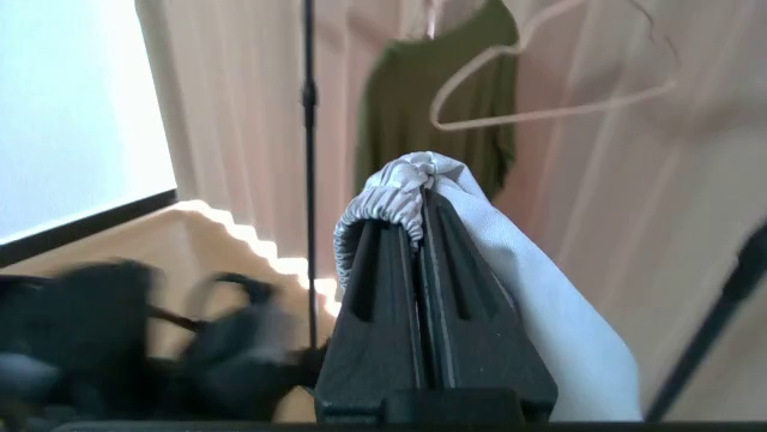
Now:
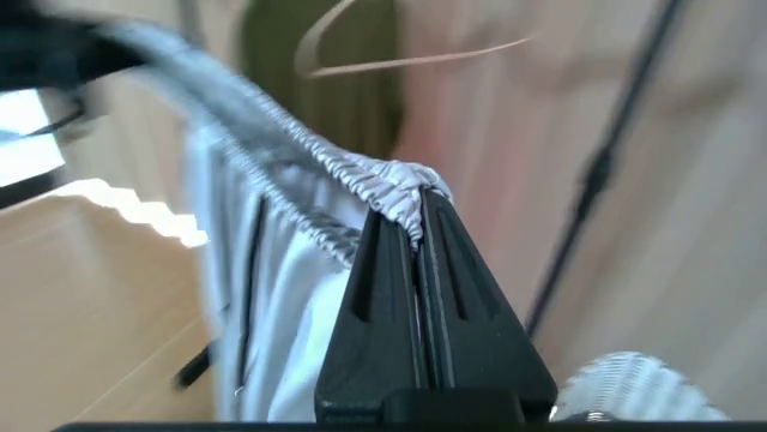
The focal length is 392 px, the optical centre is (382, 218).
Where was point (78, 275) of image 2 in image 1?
[179, 286]
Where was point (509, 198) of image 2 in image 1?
[623, 251]
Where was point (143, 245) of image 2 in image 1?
[236, 263]
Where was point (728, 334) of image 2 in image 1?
out of view
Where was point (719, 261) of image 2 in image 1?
out of view
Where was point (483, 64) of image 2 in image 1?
[603, 107]
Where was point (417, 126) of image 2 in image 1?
[521, 168]
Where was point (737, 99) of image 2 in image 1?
out of view
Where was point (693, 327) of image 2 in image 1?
out of view
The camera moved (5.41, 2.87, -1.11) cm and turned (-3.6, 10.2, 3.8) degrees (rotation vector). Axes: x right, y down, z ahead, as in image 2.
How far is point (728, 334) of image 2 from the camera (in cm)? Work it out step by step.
In image 1: out of view, so can't triangulate
Depth ~ 77.1 cm
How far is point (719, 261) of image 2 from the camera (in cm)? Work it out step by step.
In image 1: out of view, so can't triangulate
Depth ~ 71.0 cm
